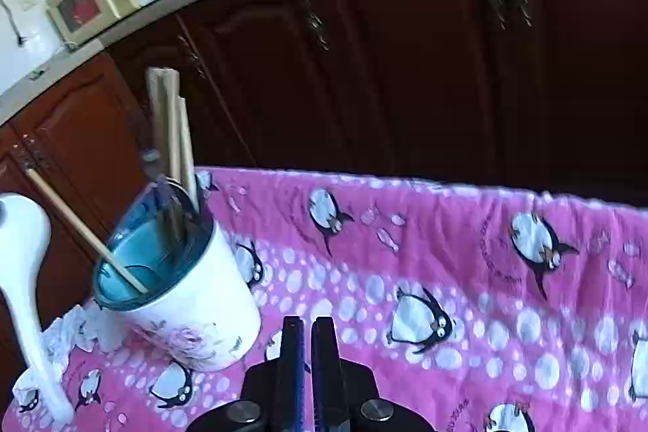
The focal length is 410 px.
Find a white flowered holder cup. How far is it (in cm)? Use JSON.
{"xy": [196, 310], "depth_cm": 29.3}
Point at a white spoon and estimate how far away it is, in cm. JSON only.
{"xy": [12, 247], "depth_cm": 20.7}
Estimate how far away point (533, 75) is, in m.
0.687
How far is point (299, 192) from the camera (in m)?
0.407
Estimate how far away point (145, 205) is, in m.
0.352
